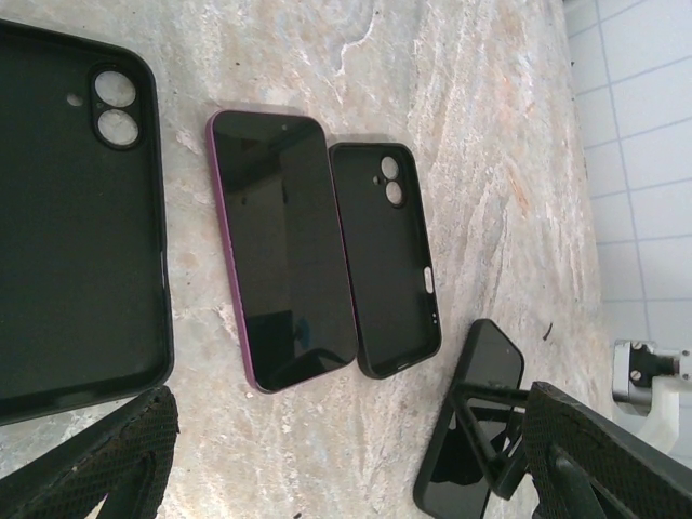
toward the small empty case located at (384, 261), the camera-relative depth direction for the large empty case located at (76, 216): farther
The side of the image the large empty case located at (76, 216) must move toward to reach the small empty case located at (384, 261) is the right.
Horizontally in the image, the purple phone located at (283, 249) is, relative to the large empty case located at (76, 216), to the right.
